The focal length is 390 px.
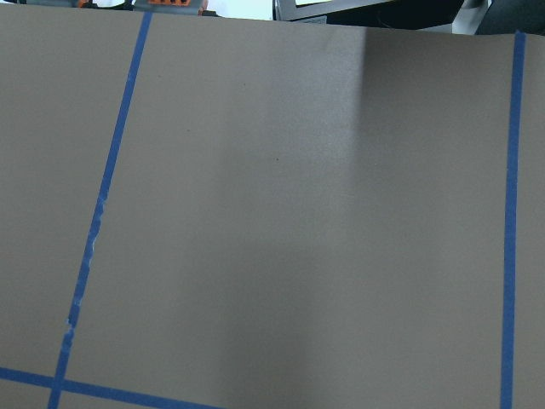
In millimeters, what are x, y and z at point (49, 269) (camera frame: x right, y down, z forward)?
(-225, 67, 396)

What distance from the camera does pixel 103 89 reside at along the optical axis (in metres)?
0.44

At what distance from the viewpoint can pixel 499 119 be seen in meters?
0.39

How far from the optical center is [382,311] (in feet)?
1.19

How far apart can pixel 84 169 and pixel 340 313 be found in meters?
0.30

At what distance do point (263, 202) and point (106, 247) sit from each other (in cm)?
16.5

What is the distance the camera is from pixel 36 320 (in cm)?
38.6

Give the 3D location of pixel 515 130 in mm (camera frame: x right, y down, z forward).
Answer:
(239, -72, 388)

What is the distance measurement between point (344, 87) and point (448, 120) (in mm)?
110

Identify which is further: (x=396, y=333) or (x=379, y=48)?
(x=379, y=48)

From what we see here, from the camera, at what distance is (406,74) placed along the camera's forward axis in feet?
1.35

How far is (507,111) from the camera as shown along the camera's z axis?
393 mm

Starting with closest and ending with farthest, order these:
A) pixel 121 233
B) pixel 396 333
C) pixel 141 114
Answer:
pixel 396 333 → pixel 121 233 → pixel 141 114

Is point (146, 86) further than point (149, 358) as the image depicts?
Yes

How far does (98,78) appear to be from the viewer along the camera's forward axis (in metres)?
0.44

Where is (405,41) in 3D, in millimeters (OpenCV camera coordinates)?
(140, -172, 418)

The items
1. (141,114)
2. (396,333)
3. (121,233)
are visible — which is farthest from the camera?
(141,114)

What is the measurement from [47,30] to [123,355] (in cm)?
37.8

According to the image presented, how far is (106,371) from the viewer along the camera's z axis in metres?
0.37

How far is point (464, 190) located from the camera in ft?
1.25

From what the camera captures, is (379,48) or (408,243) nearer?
(408,243)

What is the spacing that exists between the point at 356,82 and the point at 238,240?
205 millimetres

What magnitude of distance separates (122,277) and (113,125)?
0.16m
